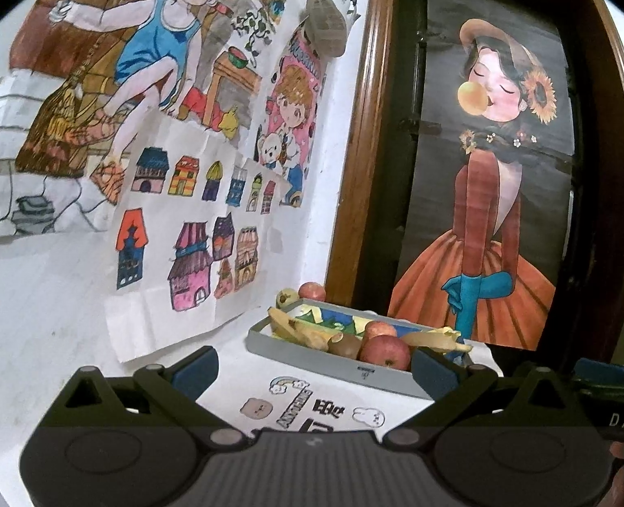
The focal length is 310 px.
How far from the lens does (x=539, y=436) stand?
4.2cm

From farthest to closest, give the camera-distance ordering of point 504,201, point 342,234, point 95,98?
1. point 504,201
2. point 342,234
3. point 95,98

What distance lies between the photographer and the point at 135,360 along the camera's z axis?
0.28m

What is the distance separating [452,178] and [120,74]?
926 mm

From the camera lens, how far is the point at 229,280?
442mm

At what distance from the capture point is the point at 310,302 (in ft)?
2.18

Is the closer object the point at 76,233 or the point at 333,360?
the point at 76,233

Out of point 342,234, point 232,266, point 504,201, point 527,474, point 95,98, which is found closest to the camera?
point 527,474

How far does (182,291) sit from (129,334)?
9.7 cm

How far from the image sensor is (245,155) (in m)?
0.44

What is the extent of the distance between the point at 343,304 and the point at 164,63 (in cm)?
67.6

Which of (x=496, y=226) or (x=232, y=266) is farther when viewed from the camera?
(x=496, y=226)

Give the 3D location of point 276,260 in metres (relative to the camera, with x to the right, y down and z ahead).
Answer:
(-0.074, 0.015, 0.630)

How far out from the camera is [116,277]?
0.832 ft

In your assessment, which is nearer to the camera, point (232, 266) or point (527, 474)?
point (527, 474)

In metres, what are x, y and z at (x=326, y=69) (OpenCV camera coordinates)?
(0.034, -0.468, 0.662)

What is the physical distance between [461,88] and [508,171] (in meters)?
0.33

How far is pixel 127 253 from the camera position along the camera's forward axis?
10.35 inches

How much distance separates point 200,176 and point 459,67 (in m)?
1.00

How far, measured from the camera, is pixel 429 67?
86.1 cm

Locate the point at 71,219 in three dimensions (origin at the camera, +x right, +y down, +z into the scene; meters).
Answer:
(-0.202, -0.033, 0.194)

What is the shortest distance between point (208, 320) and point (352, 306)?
48.3 centimetres

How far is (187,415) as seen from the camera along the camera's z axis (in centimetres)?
6.3
